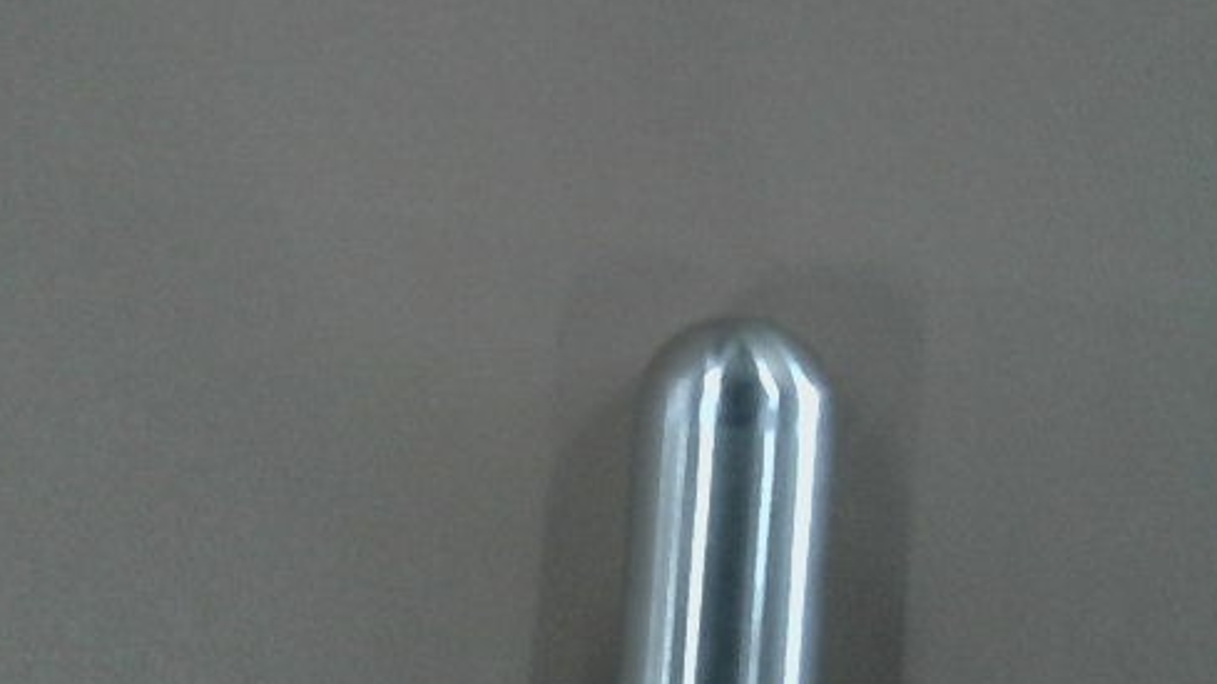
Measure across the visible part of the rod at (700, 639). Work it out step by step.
Real size ≈ 2.2 cm
Edges: (629, 634), (815, 647)
Size in the image = √((815 - 629)² + (647 - 634)²) = 186 px
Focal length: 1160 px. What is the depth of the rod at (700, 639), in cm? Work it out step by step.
Distance = focal length × real size / size in the image = 1160 × 2.2 / 186 = 13.7 cm
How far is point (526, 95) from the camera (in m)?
0.152
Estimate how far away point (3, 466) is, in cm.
15.0
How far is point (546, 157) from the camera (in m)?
0.152
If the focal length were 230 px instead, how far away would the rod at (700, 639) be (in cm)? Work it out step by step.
Distance = focal length × real size / size in the image = 230 × 2.2 / 186 = 2.7 cm
